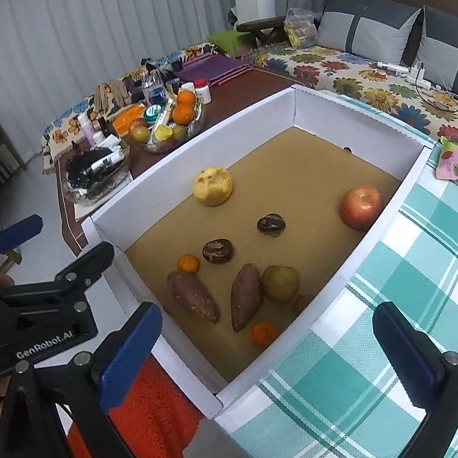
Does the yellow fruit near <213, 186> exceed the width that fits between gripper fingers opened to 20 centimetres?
No.
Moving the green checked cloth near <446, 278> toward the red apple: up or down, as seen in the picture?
up
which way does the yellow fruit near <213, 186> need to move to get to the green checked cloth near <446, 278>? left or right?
right
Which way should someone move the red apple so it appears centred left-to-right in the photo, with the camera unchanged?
left
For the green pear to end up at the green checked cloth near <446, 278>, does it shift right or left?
right
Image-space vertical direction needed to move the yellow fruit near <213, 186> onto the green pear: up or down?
down
